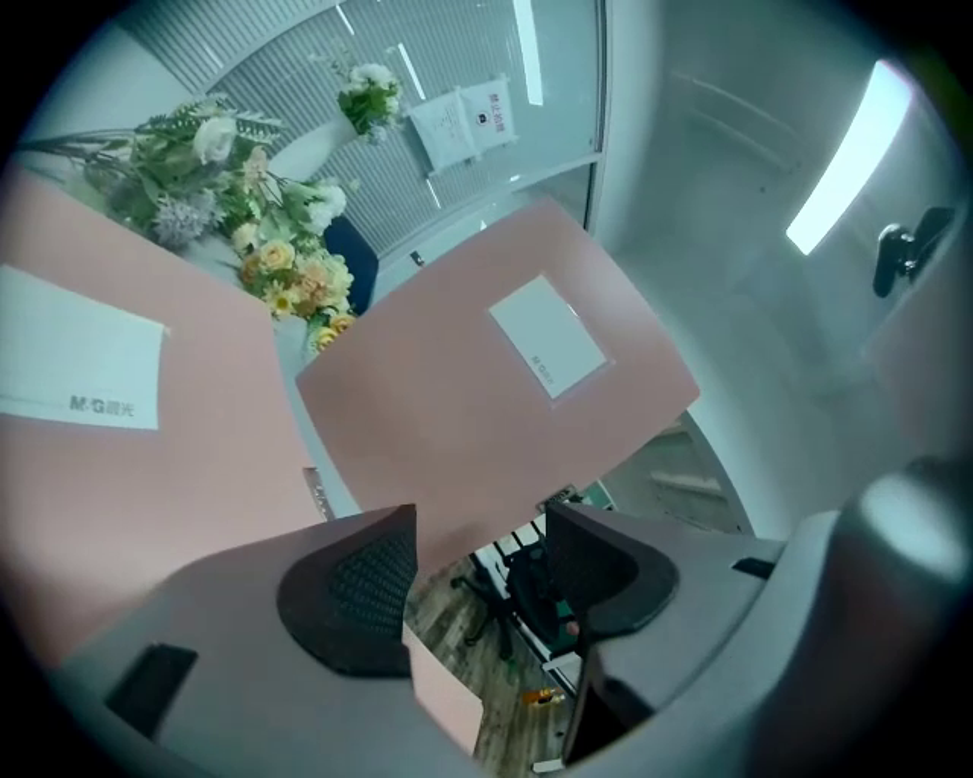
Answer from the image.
Length of the white label at column 535, row 316? (Unit: cm) Roughly is fine. Answer in JSON.
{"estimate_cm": 9}
Distance of the white label at column 535, row 316 from the lens? (Unit: cm) Roughly is fine. Answer in JSON.
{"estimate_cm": 18}
